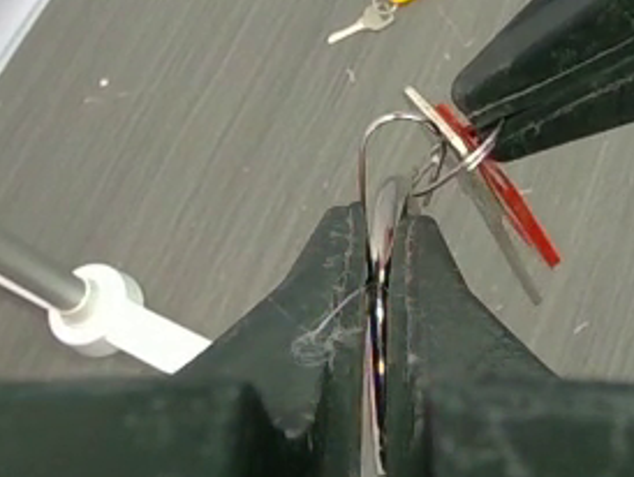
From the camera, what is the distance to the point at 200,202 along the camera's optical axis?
65.3 centimetres

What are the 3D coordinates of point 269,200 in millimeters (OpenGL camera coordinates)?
(-32, 28, -635)

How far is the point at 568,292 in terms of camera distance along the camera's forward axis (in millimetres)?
539

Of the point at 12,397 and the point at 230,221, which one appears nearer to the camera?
the point at 12,397

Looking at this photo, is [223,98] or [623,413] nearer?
[623,413]

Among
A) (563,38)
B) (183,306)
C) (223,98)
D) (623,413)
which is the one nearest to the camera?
(623,413)

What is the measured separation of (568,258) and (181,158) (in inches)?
11.43

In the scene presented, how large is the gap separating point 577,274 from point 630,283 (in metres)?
0.031

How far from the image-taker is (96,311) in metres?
0.607

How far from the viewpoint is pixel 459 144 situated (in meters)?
0.138

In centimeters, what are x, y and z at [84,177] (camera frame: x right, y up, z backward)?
(-17.4, 4.8, -69.7)

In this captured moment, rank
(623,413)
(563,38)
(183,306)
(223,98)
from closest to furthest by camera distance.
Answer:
(623,413) < (563,38) < (183,306) < (223,98)

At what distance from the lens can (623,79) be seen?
4.50 inches

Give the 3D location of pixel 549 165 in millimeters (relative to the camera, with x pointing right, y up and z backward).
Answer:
(150, 47, -573)

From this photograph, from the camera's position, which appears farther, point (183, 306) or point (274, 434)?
point (183, 306)

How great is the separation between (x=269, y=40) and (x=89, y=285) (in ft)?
0.746

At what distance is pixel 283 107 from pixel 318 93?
0.090 ft

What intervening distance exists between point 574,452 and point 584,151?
1.843 feet

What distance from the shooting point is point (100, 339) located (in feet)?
1.999

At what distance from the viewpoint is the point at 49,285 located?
0.574 m

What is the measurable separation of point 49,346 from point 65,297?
72mm

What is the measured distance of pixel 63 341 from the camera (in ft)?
2.025

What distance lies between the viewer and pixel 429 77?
629mm
